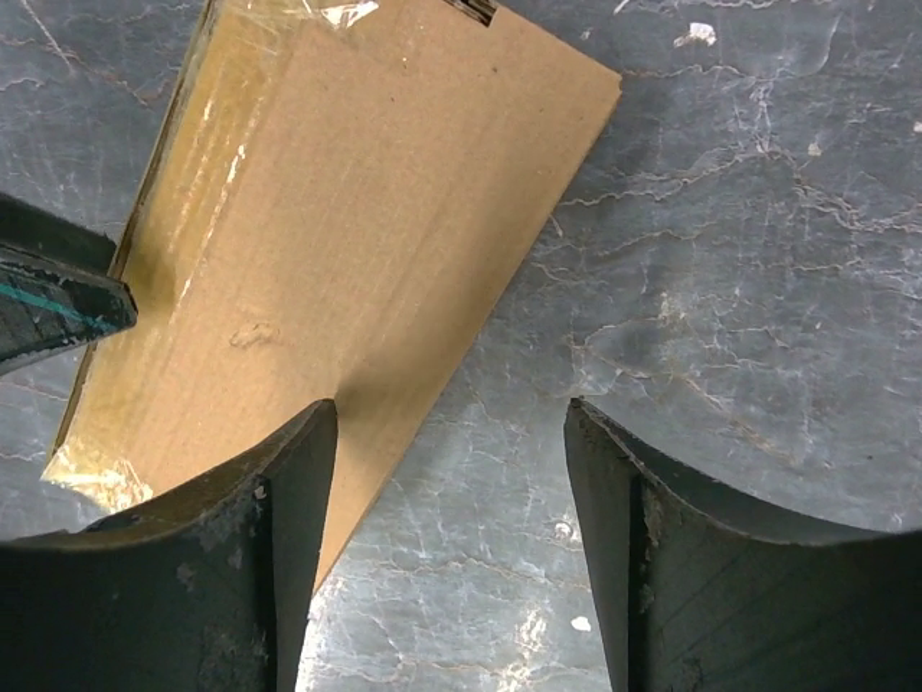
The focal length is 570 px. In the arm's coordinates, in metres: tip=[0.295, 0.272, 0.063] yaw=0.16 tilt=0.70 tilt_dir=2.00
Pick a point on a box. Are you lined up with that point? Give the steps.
Box: pixel (363, 165)
Where the gripper would land, going straight down: (481, 370)
Error right in the picture ~ -0.019 m
Error up in the picture ~ 0.064 m
Picture right, in the arm's axes = (cos(yaw), sin(yaw)) = (cos(0.16), sin(0.16)) = (0.987, 0.159)
Picture up, in the arm's axes = (-sin(yaw), cos(yaw)) = (-0.159, 0.987)
Move = error right * picture right + error up * picture up = -0.019 * (0.987, 0.159) + 0.064 * (-0.159, 0.987) = (-0.029, 0.060) m
New position = tip + move = (0.295, 0.272) + (-0.029, 0.060) = (0.266, 0.332) m
Length of the move = sqrt((-0.029)**2 + 0.060**2) = 0.067 m
Lined up (within 0.02 m)? 0.067 >= 0.02, so no
